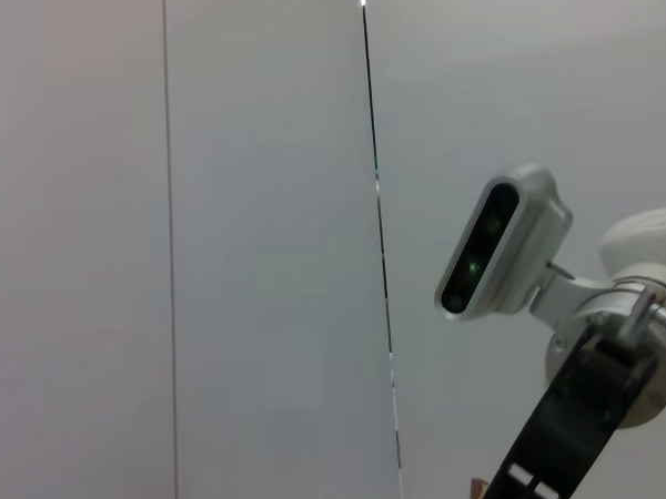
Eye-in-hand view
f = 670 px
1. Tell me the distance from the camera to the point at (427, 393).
33 inches
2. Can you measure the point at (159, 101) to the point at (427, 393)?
19 inches
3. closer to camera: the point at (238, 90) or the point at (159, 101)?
the point at (159, 101)
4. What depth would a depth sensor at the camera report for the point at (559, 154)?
31 inches
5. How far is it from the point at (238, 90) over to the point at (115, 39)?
6 inches
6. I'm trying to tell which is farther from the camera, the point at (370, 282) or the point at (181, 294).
the point at (370, 282)
